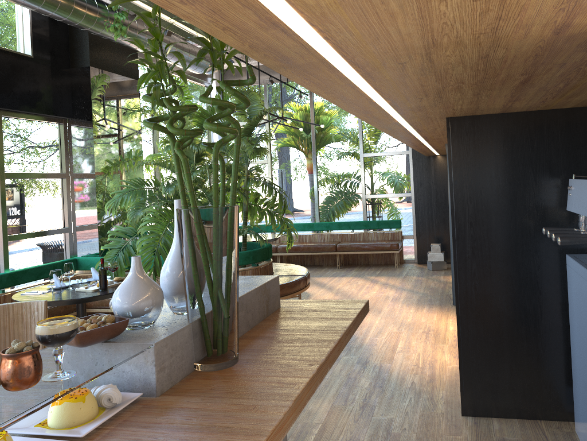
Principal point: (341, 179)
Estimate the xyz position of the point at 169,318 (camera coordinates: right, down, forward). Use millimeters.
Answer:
(-579, 466, 1714)

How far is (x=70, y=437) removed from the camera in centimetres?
122

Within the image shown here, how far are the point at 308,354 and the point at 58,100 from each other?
5.98m

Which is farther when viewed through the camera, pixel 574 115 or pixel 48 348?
pixel 574 115

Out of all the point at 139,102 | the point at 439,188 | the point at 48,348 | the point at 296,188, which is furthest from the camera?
the point at 296,188

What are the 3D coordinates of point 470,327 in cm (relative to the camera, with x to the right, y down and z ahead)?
(87, 99, 343)

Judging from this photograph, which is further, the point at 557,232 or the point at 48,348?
the point at 557,232

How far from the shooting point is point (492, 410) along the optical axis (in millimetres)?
3404

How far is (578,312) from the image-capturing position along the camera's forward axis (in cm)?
290

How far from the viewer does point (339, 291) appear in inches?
299

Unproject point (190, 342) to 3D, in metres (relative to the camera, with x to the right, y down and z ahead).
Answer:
(-0.48, 0.52, 1.62)

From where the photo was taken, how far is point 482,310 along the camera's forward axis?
134 inches

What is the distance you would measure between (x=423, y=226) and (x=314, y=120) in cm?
302

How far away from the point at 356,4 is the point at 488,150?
2.44m

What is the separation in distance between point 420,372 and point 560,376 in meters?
1.27

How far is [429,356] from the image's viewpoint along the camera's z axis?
464cm

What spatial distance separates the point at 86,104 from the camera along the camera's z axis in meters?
6.54

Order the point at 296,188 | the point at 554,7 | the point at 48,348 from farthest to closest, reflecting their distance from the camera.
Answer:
the point at 296,188 → the point at 48,348 → the point at 554,7

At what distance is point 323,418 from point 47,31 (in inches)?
221

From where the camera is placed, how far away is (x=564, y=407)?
3.30 meters

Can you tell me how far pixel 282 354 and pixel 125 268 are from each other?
5054 mm

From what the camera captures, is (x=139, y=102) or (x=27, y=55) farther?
(x=139, y=102)

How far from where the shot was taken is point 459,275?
3446 mm
